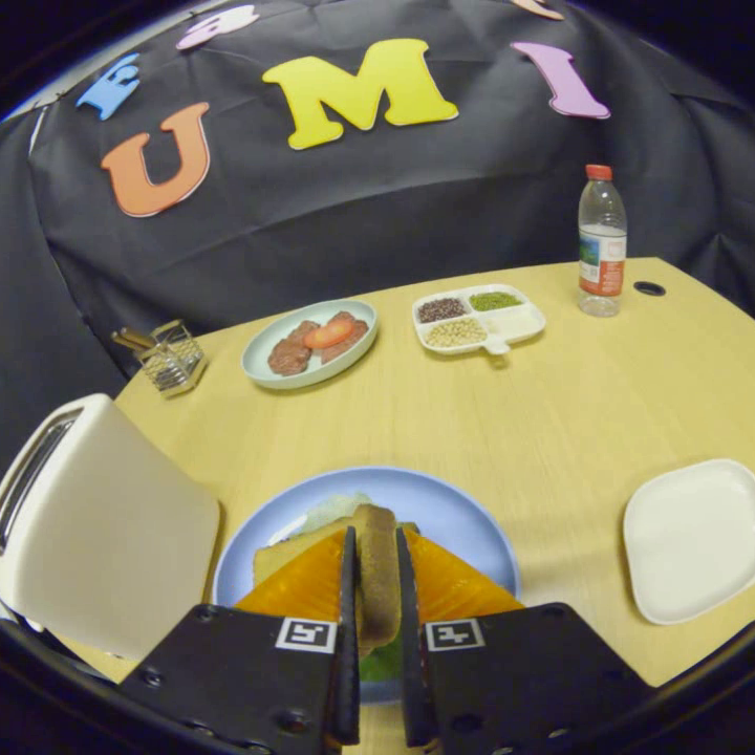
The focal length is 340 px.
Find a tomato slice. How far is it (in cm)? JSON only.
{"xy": [333, 331], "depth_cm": 45.0}
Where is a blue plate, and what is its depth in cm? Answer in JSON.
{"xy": [423, 499], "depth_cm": 22.3}
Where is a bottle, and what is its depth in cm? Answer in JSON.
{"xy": [600, 202], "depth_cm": 28.5}
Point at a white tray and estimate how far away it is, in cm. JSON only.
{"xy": [511, 323], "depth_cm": 39.8}
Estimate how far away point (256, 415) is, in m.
0.372
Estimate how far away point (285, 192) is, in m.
0.563
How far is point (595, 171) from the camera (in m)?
0.260
